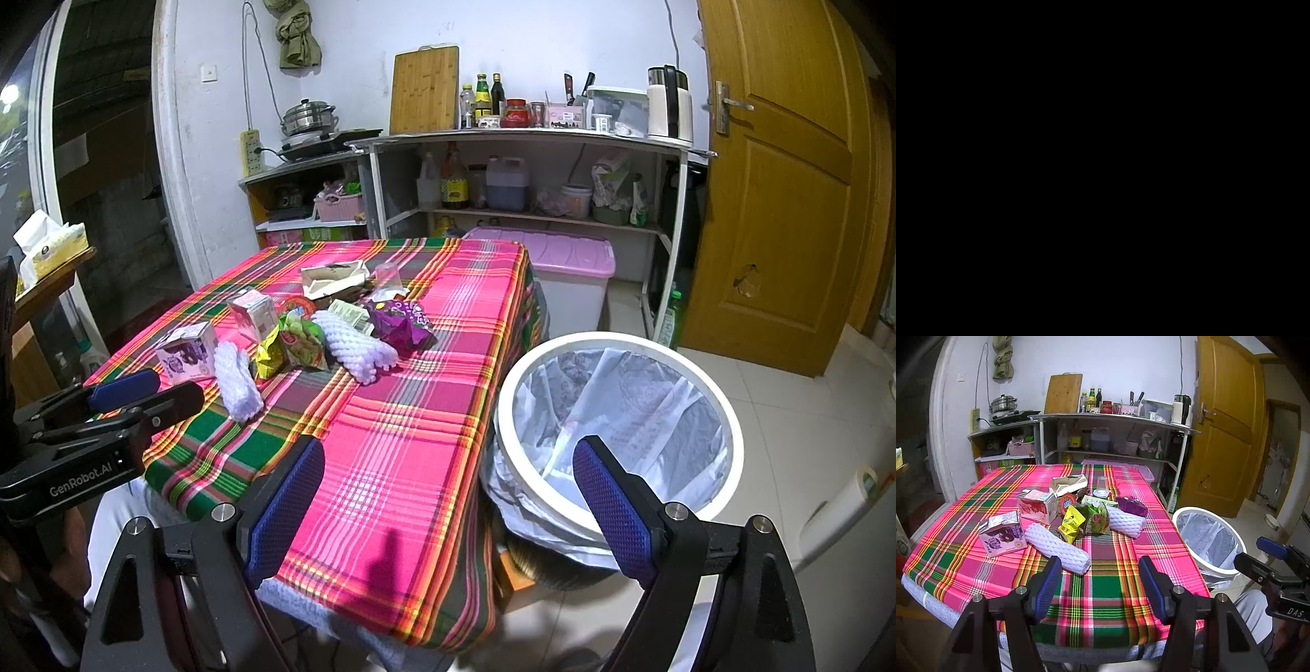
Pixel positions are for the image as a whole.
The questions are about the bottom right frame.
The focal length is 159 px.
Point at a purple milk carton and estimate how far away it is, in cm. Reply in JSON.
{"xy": [1002, 535], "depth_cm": 20.2}
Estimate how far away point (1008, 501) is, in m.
0.346
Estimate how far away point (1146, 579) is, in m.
0.095
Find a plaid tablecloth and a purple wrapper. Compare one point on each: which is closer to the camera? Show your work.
Plaid tablecloth: pixel (1103, 582), depth ≈ 19.4 cm
Purple wrapper: pixel (1131, 505), depth ≈ 29.2 cm
Compare the depths: 19.4 < 29.2
Closer: plaid tablecloth
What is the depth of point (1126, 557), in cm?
23.1
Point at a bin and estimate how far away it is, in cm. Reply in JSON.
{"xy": [1210, 540], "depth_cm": 41.9}
